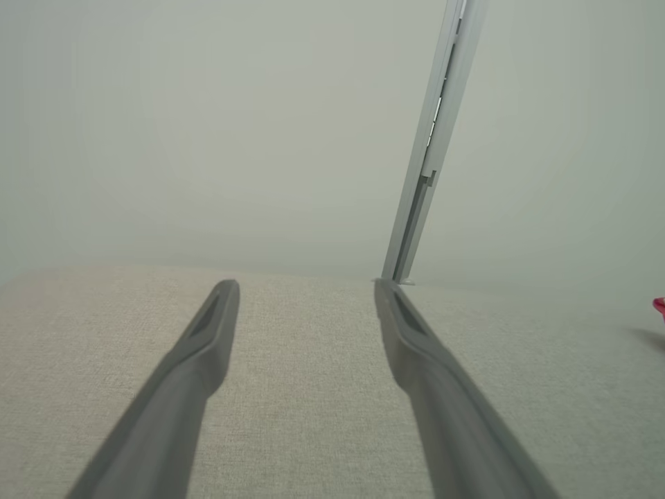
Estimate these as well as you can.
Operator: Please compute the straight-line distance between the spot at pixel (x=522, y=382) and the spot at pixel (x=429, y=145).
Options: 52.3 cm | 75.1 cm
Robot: 52.3 cm
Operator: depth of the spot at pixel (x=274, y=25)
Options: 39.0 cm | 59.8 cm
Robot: 59.8 cm
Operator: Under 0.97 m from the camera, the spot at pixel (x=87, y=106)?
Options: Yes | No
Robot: Yes
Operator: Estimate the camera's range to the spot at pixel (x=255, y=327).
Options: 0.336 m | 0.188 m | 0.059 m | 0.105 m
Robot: 0.336 m
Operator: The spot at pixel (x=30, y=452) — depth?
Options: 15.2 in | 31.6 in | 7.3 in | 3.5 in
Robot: 7.3 in
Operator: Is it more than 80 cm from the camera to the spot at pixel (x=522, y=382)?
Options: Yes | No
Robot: No
